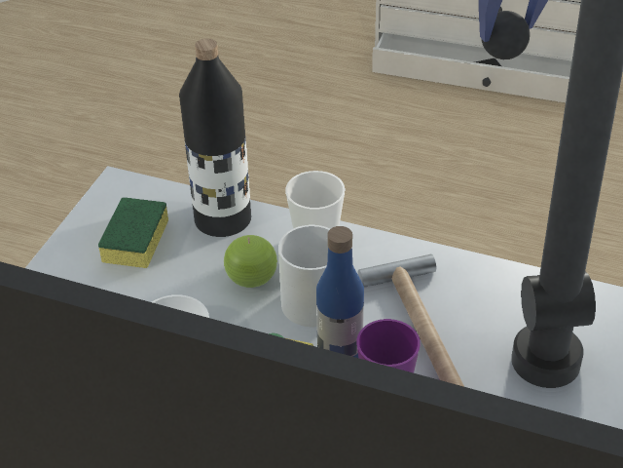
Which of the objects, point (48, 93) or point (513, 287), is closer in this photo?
point (513, 287)

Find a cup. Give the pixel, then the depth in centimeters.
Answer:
(315, 196), 161.0 centimeters

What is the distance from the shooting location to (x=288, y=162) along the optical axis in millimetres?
3218

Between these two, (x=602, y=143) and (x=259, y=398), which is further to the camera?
(x=602, y=143)

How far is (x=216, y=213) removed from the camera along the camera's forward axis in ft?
5.275

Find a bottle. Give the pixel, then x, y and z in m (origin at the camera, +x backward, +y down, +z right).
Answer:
[340,296], at (-1.333, 0.077, 0.035)

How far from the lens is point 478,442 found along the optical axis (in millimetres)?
670

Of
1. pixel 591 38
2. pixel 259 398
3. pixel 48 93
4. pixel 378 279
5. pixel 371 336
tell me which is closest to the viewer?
pixel 259 398

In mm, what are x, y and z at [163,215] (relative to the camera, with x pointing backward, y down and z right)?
(-1636, -27, -223)

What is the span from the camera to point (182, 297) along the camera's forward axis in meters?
1.500

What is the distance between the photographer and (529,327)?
1369 millimetres

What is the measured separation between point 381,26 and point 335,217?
2.069 meters

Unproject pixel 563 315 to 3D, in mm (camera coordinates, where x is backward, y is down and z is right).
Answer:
(-1335, 100, 309)

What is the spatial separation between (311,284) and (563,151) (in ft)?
1.314

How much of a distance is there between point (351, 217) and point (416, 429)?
2353 mm

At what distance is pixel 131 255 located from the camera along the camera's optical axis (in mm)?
1579

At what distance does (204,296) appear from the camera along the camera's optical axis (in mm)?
1548

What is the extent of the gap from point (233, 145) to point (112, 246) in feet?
0.757

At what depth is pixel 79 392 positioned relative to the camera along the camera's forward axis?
2.619ft
